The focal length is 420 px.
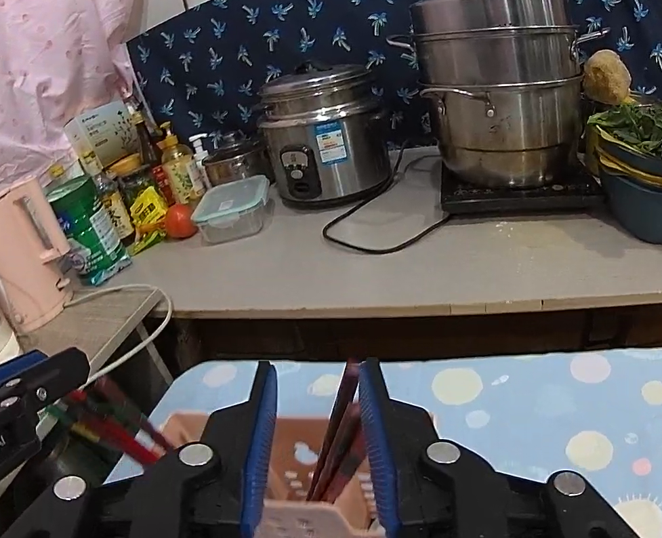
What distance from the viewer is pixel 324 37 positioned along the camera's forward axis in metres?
0.89

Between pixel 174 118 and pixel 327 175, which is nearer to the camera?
pixel 327 175

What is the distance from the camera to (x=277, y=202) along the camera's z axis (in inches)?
36.35

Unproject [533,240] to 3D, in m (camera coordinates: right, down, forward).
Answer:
(0.302, -0.043, 0.574)

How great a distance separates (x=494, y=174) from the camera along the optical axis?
0.62 meters

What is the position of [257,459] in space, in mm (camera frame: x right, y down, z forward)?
(-16, 41, 84)

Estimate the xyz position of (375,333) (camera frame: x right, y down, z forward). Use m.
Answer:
(0.066, 0.096, 0.622)

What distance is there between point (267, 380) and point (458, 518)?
0.216 feet

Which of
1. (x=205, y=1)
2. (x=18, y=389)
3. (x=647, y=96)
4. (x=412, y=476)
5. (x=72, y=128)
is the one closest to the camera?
(x=412, y=476)

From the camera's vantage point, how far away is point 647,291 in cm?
41.7

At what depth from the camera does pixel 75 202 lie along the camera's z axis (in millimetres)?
690

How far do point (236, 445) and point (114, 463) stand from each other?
739mm

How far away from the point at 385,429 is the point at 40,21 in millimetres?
1139

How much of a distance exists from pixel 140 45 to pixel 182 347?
0.87 metres

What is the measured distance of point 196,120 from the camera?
112.8cm

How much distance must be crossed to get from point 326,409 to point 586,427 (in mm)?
273

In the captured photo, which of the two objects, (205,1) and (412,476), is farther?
(205,1)

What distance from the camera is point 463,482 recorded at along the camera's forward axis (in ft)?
0.23

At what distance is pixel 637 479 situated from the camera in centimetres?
25.8

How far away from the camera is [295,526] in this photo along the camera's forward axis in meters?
0.22

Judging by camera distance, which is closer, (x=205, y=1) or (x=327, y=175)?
(x=327, y=175)

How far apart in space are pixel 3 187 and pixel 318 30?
803 mm

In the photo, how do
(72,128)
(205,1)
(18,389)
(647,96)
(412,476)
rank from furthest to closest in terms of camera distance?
(205,1) → (72,128) → (647,96) → (18,389) → (412,476)
